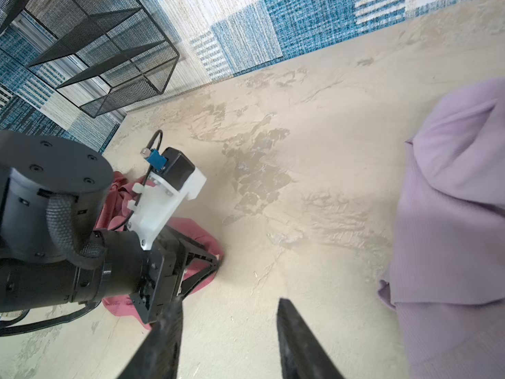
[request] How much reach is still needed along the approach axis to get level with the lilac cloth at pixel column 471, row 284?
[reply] 3.1 centimetres
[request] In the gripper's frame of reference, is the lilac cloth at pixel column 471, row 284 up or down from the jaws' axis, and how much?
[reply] down 2.2 centimetres
